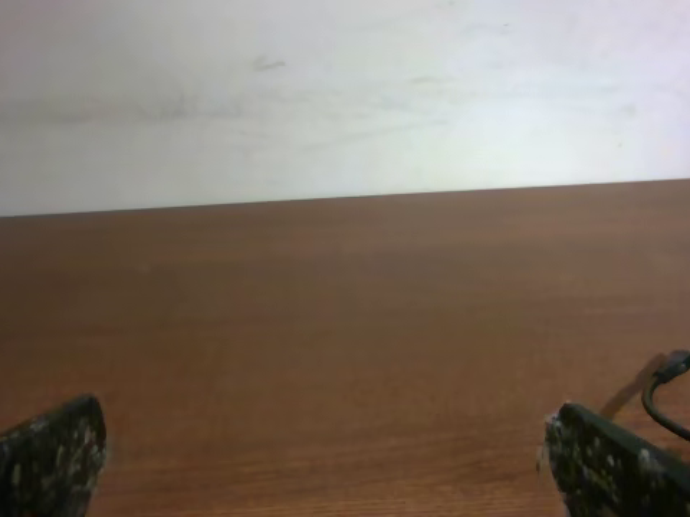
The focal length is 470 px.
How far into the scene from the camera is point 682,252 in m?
0.481

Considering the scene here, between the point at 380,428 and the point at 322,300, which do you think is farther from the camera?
the point at 322,300

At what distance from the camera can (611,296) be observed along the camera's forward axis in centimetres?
41.8

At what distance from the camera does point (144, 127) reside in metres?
0.570

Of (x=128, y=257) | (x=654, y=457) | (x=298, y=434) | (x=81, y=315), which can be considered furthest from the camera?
(x=128, y=257)

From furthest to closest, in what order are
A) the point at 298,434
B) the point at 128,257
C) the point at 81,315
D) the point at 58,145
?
the point at 58,145
the point at 128,257
the point at 81,315
the point at 298,434

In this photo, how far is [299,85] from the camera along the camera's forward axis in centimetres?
55.7

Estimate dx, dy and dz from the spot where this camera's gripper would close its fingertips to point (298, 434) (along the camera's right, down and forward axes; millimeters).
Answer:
(-28, 80, 205)

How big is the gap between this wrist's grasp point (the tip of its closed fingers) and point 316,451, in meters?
0.213

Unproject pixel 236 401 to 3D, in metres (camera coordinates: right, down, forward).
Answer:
(-0.076, 0.100, 0.326)

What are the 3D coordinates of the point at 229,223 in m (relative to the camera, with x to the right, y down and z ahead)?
(-0.143, -0.043, 0.572)

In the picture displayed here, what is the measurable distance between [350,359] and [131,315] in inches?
8.12

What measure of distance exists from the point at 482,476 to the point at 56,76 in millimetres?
599

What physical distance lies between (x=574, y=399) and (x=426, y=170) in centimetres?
37.2

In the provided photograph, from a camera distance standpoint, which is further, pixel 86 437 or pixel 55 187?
pixel 55 187

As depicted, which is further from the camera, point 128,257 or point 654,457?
point 128,257

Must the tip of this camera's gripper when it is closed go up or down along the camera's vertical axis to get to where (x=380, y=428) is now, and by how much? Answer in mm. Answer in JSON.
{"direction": "down", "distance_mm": 77}

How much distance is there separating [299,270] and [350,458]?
0.737 feet

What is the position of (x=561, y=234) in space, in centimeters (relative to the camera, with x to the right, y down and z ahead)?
(23.9, -2.6, 51.9)

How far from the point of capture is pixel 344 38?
53.4cm

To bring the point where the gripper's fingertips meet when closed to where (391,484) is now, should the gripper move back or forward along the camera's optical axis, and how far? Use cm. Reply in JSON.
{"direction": "forward", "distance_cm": 17.4}

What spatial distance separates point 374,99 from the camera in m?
0.571

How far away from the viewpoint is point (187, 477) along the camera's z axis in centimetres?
27.6

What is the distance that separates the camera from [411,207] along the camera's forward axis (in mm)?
596

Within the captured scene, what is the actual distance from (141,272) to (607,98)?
0.590 m

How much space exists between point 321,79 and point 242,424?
408 millimetres

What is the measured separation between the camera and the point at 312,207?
60.6 centimetres
